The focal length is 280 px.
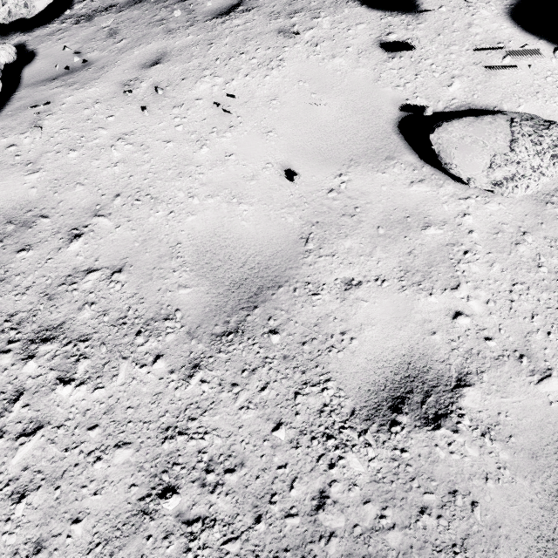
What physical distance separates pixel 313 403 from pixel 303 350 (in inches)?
11.8

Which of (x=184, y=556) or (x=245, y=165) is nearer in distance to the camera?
(x=184, y=556)

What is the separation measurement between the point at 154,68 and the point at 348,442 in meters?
4.03

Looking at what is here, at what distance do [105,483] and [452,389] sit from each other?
1.95m

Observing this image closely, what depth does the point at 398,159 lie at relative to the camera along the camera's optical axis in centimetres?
241

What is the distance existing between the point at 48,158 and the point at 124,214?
1.12 m

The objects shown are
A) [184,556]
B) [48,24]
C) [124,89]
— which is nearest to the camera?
[184,556]

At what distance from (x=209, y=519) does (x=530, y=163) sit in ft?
10.1

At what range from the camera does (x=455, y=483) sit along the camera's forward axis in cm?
140

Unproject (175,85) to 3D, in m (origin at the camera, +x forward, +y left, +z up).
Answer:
(2.96, 1.10, 2.05)

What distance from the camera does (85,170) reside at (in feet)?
8.20

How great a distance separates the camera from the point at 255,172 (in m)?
2.43

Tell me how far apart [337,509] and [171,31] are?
513 centimetres

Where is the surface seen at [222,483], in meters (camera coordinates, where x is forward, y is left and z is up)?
(1.43, 0.29, -1.05)

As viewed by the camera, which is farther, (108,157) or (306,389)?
(108,157)

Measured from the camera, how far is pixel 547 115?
2.40m

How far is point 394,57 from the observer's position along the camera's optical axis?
9.14 ft

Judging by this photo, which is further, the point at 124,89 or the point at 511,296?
the point at 124,89

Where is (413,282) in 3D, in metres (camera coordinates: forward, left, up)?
(1.91, -0.92, -0.03)

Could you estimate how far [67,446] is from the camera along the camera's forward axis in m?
1.53

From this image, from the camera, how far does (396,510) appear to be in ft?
4.46

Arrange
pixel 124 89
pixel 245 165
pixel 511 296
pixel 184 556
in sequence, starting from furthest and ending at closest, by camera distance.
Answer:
pixel 124 89
pixel 245 165
pixel 511 296
pixel 184 556

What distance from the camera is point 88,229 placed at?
2197 mm
